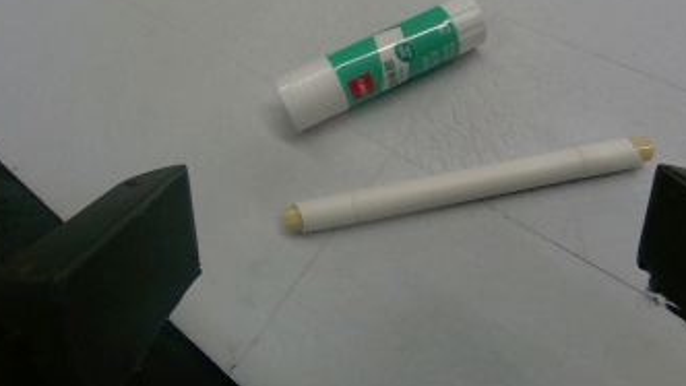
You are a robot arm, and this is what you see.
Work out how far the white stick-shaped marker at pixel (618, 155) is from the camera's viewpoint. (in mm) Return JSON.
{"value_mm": 176}
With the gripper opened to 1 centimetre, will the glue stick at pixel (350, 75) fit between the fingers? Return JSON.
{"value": false}
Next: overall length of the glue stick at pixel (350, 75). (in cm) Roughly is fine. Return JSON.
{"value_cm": 10}
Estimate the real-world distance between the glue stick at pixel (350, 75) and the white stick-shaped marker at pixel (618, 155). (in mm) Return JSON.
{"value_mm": 113}
